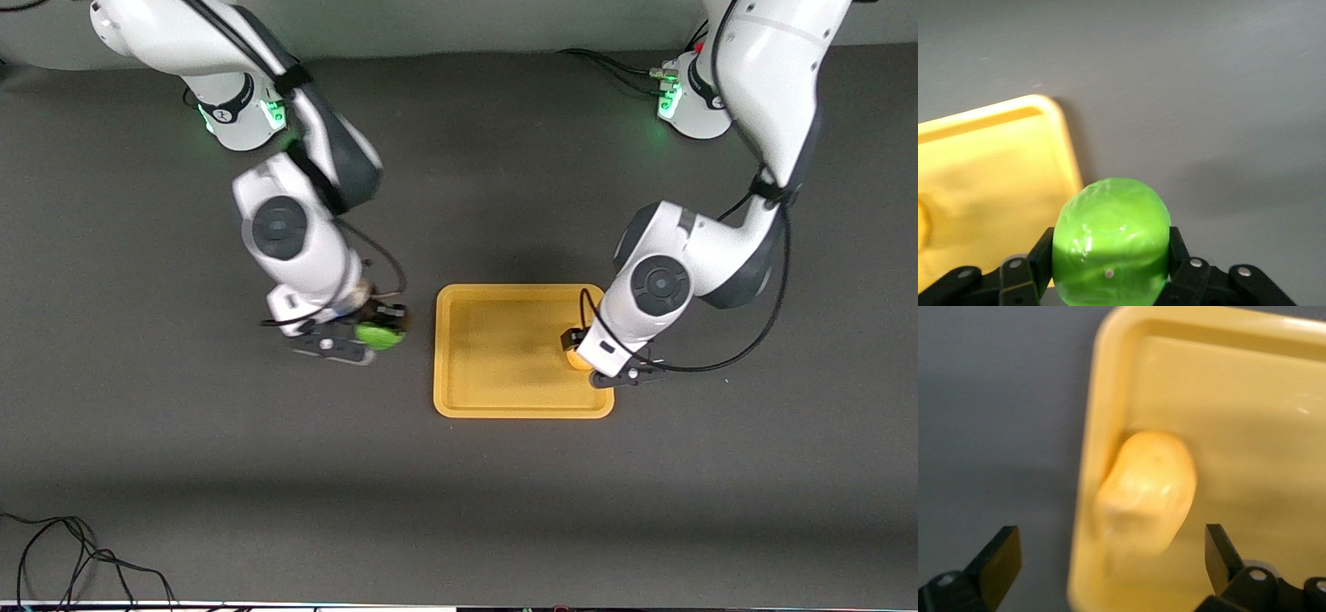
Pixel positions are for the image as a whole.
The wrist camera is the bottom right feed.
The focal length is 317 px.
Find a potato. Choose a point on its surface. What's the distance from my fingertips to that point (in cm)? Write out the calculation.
Where the fingertips would meet: at (1113, 545), depth ~ 16.4 cm
Potato: at (1146, 491), depth ~ 22.3 cm
Forward = object depth - fingertip depth = 22.3 - 16.4 = 5.9 cm
Right of the fingertips ~ 2.0 cm
Down from the fingertips ~ -1.6 cm
Straight-line distance = sqrt(forward**2 + right**2 + down**2) = sqrt(5.9**2 + 2.0**2 + (-1.6)**2) = 6.4 cm
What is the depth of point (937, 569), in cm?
28.4
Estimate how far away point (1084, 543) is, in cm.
24.8
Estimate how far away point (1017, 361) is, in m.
0.239
